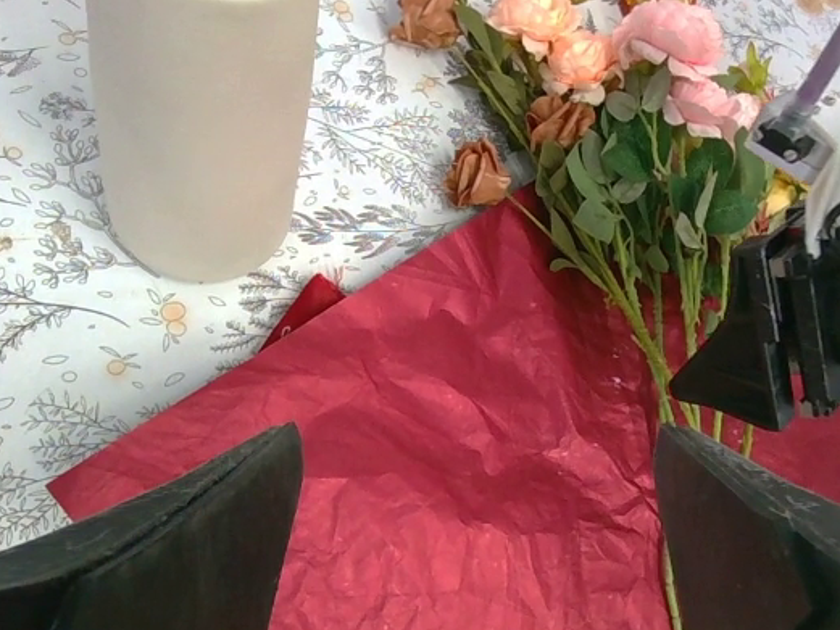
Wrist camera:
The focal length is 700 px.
sideways move needed to align with the vase in cm? Just the number. Count right as positive. Answer: -10.8
Looking down the gripper's axis, how far ahead of the tips is the vase in cm? Just the number. Answer: 15.6
